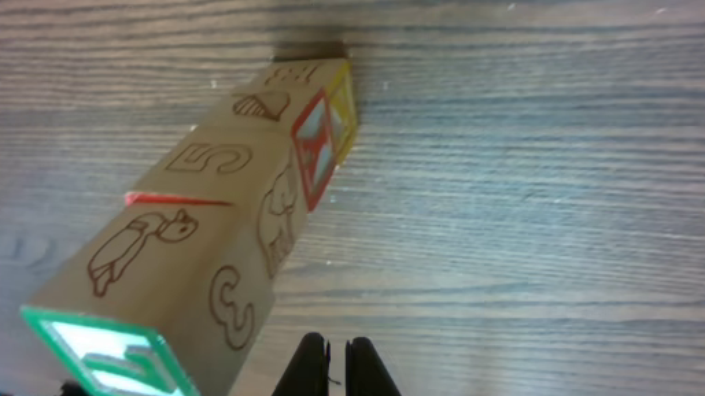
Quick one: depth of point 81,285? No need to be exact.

Around 8 cm

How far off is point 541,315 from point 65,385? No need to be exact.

Around 46 cm

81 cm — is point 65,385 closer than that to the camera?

Yes

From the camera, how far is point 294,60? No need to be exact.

Around 16 cm

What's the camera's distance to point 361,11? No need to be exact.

Around 15 cm

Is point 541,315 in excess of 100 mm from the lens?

Yes

